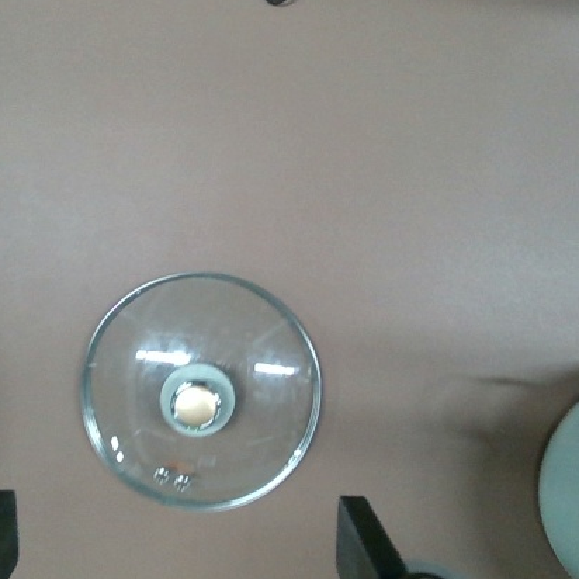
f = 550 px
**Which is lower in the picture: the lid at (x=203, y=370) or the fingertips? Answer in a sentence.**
The fingertips are lower in the picture.

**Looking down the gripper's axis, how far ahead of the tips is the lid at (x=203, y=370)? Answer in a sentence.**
The approach-axis offset between the TCP and the lid at (x=203, y=370) is 13.8 inches.

